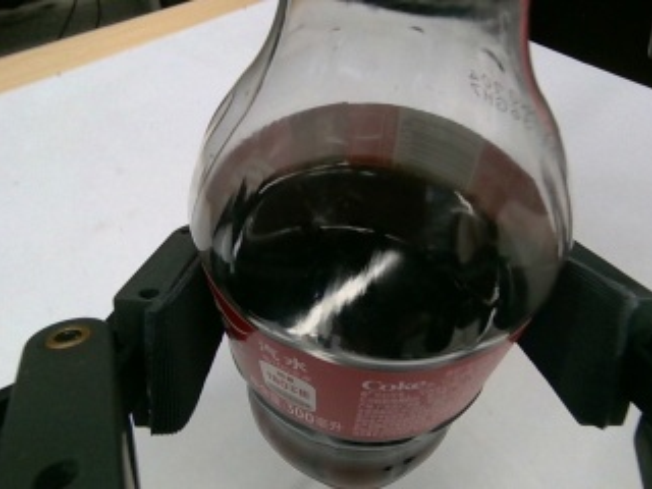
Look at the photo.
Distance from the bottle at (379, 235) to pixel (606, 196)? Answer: Looks like 32.3 cm.
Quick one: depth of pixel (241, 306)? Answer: It's roughly 7.0 cm from the lens.
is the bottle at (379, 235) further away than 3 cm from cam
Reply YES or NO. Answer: YES
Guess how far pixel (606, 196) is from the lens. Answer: 32.0 cm, roughly.
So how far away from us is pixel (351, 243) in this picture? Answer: Around 6.8 cm.
